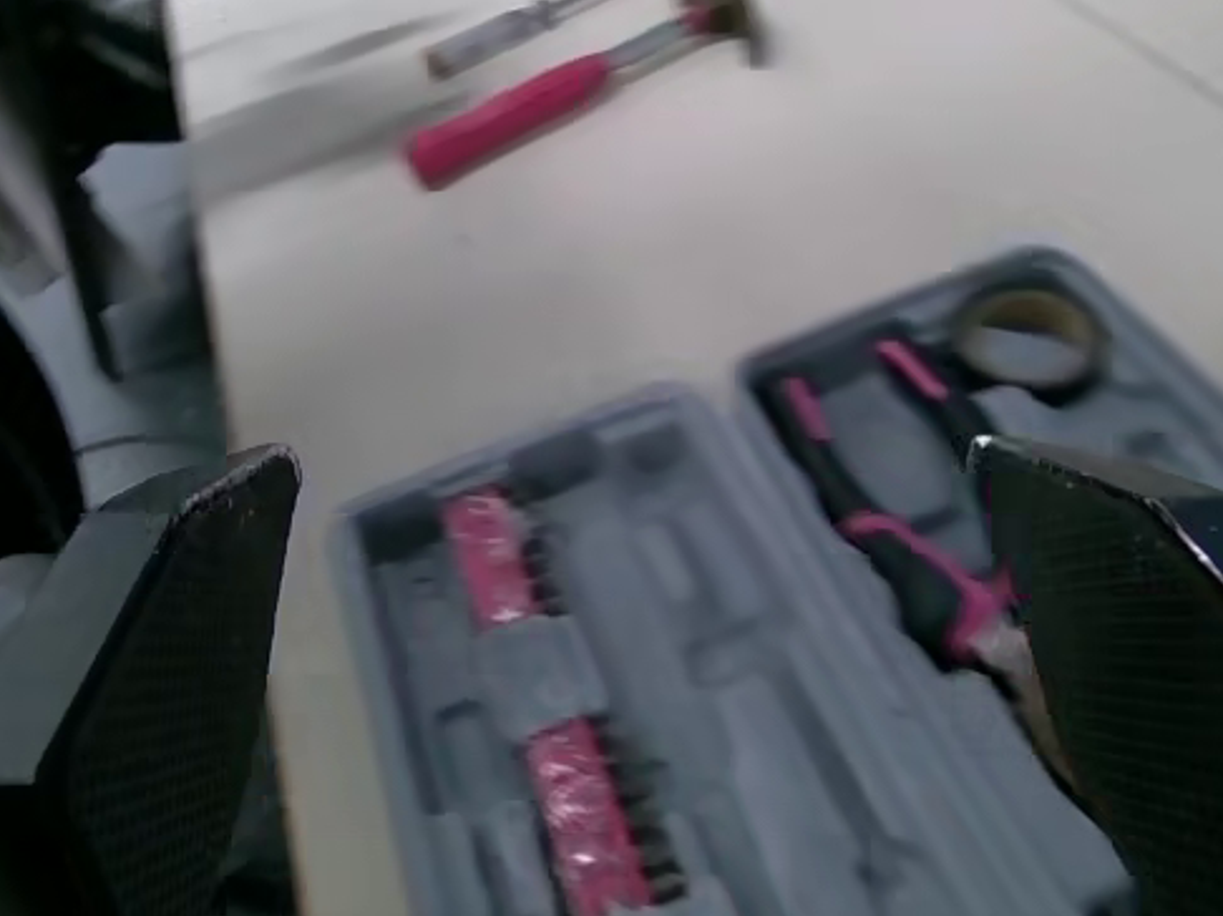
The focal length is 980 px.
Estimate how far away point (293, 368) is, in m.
0.374
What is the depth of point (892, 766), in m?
0.229
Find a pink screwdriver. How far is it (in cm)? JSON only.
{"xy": [718, 13], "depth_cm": 45.4}
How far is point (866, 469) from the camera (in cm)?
28.3
